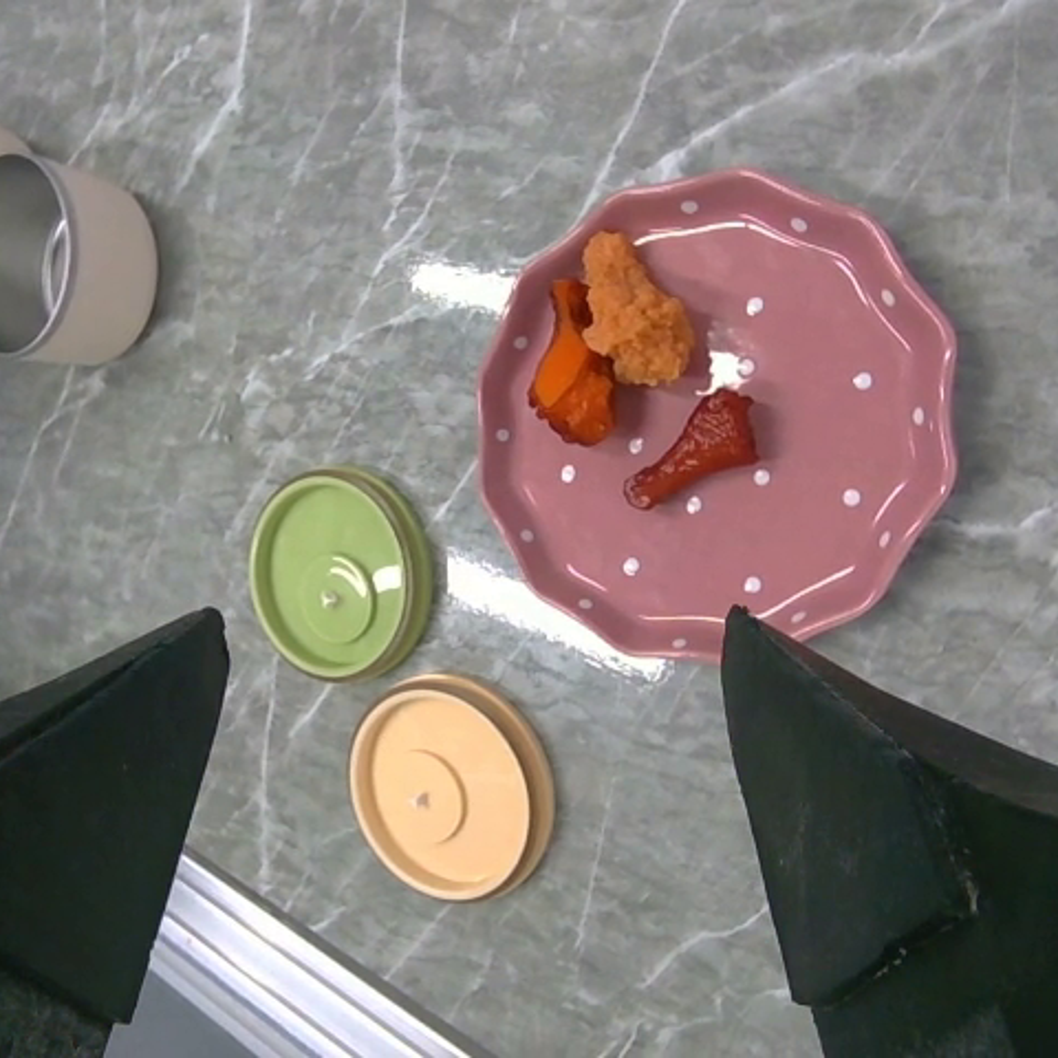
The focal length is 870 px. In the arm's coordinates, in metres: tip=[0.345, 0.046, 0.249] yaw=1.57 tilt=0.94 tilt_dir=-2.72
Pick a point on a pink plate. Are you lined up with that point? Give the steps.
Pink plate: at (807, 307)
Spot straight below the gripper: (770, 549)
Offset right in the image ≈ 0.013 m
Offset up in the image ≈ 0.095 m
Image right, in the arm's axes = (cos(yaw), sin(yaw)) = (cos(1.57), sin(1.57)) = (0.001, 1.000)
Image up, in the arm's axes = (-sin(yaw), cos(yaw)) = (-1.000, 0.001)
Move = offset right × image right + offset up × image up = 0.013 × (0.001, 1.000) + 0.095 × (-1.000, 0.001) = (-0.095, 0.013) m
Goal = tip + move = (0.345, 0.046) + (-0.095, 0.013) = (0.250, 0.059) m
Length of the move = √((-0.095)² + 0.013²) = 0.096 m
Lined up (within 0.02 m)? 0.096 ≥ 0.02, so no
